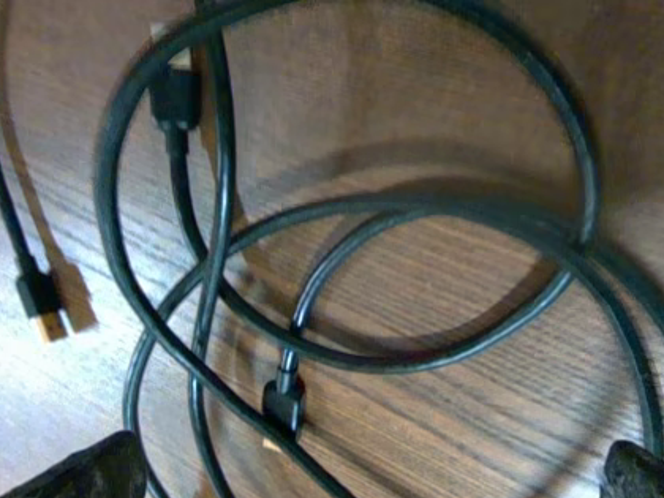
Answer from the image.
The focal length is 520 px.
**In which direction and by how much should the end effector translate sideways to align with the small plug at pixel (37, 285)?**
Left 15.1 centimetres

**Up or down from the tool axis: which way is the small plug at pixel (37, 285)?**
Down

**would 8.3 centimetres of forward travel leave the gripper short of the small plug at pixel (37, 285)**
Yes

